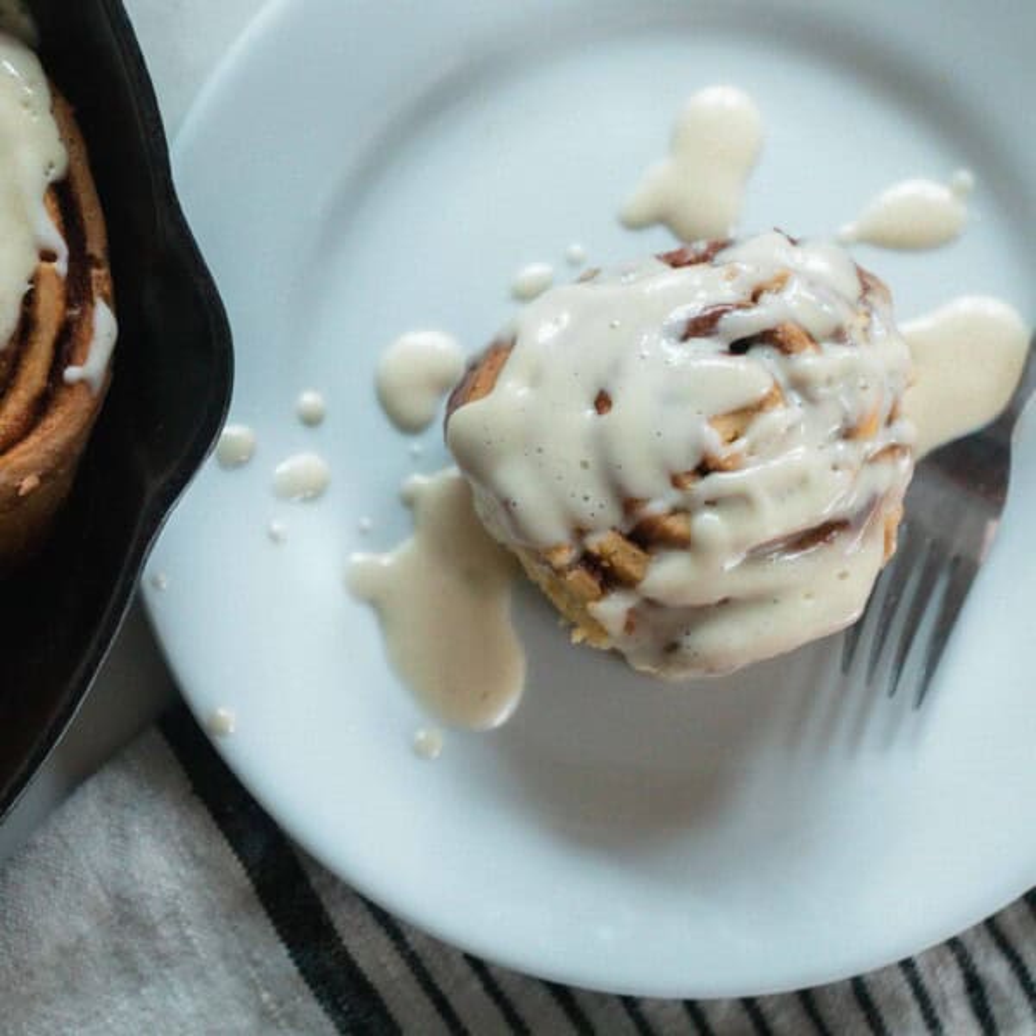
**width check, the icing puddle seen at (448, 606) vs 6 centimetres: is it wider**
No.

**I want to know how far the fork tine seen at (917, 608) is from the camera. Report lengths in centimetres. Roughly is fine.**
Somewhere near 47 centimetres.

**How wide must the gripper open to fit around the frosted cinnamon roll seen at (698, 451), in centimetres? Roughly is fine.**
Around 8 centimetres, I'd say.

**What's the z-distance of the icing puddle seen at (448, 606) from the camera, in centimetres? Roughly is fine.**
48 centimetres from the camera.

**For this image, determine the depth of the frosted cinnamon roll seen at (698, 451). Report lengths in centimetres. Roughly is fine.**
Looks like 44 centimetres.

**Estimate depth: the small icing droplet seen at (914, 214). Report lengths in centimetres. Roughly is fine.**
About 48 centimetres.

